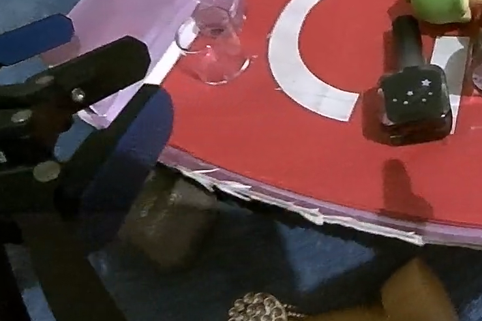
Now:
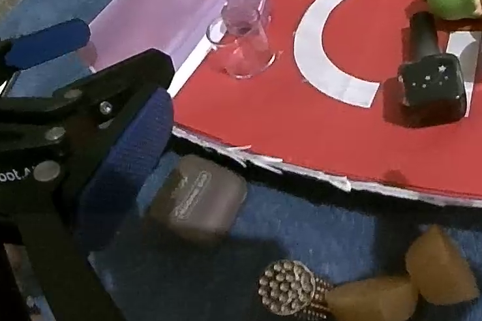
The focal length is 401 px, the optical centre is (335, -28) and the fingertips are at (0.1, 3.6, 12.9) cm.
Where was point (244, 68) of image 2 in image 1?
[217, 74]
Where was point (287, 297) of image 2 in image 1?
out of view
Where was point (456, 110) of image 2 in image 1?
[440, 129]
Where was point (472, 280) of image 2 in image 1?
[453, 314]
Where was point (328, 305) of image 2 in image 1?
out of view
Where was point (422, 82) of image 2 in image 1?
[403, 98]
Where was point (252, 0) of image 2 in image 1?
out of view
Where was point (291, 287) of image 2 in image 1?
out of view
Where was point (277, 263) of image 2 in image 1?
[247, 296]
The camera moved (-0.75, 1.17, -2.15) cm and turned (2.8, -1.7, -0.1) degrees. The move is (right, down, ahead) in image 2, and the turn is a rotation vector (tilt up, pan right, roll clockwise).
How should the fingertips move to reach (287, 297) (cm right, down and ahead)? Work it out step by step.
Match in image 1: out of view, so can't triangulate
Depth by eye ≈ 11.7 cm
Right of the camera ≈ -1.9 cm
Down from the camera ≈ 12.7 cm
From the fingertips = (right, down, depth) - fingertips = (-1.9, 12.7, 11.7) - (0.1, 3.6, 12.9) = (-2.0, 9.1, -1.2) cm
Would closing now pinch that exact spot? no
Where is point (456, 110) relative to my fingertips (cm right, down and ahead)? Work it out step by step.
Match in image 1: (440, 129)
Lens distortion: large, but it mostly cancels out here
Corrected for the turn = (440, 129) rotated by (-2.8, 1.7, 0.1) degrees = (455, 154)
Disparity in y = 154 - 110 = 44 px
Pixels from centre = 154 - (-28) = 182 px
Depth = (focal length · move down - pixels from centre · move ahead) / disparity = (401 · 1.17 - 182 · (-2.15)) / 44 = (469.17 - (-391.3)) / 44 = 860.47 / 44 = 19.6 cm
Right of the camera ≈ 6.4 cm
Down from the camera ≈ 7.3 cm
From the fingertips = (right, down, depth) - fingertips = (6.4, 7.3, 19.6) - (0.1, 3.6, 12.9) = (6.3, 3.7, 6.7) cm
Would closing now pinch that exact spot? no
